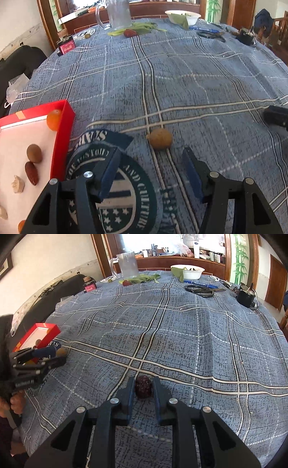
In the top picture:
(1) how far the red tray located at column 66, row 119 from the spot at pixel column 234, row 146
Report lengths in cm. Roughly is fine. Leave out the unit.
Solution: 20
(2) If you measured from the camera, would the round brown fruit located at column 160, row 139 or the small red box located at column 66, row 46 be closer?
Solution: round brown fruit
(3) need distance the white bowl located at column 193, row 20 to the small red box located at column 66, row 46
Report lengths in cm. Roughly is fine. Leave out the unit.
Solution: 45
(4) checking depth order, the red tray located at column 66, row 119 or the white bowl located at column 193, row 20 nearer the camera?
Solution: red tray
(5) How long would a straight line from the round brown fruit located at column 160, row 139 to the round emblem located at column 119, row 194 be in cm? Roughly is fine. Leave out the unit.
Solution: 7
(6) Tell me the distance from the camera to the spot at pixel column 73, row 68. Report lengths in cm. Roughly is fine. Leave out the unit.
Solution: 25
